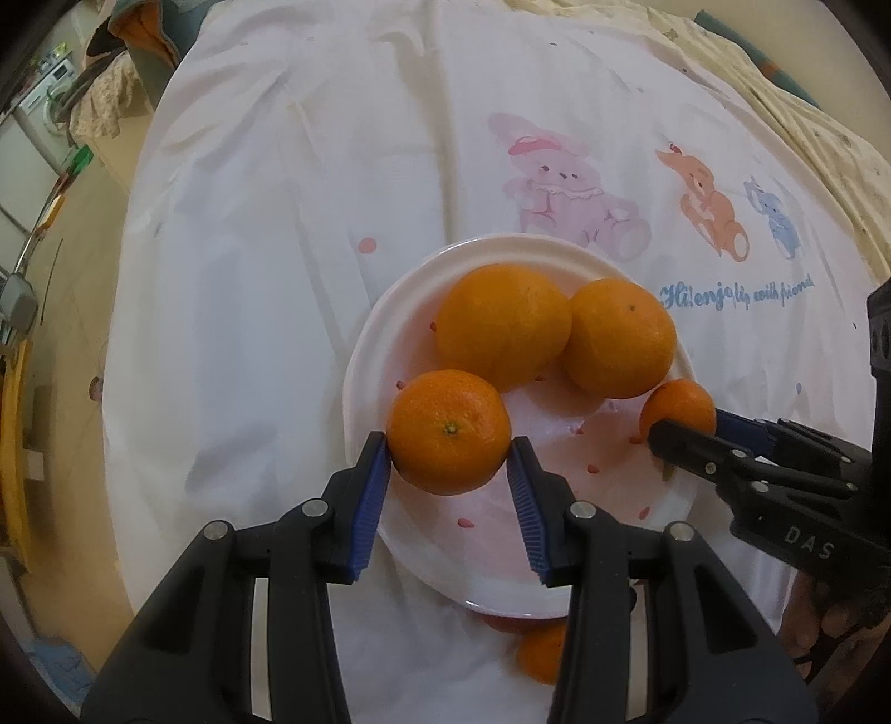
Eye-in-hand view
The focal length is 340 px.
the orange located at x=450, y=423 - width (m) = 0.040
distance from camera to the white plate located at x=478, y=566 (m) = 0.133
